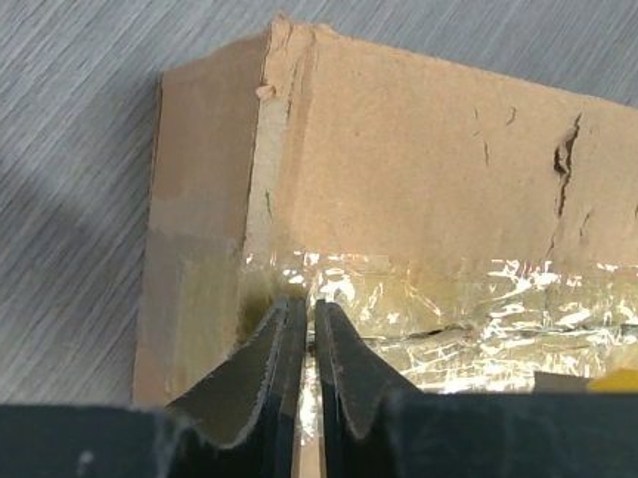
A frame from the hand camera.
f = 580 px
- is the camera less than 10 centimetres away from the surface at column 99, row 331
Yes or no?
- No
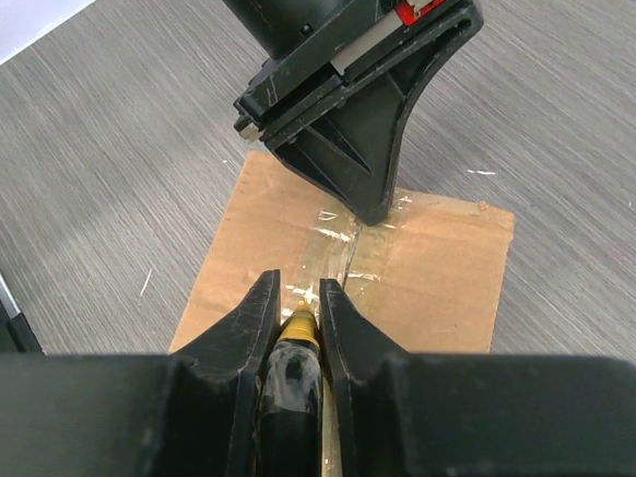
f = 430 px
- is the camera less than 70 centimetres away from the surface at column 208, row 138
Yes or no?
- Yes
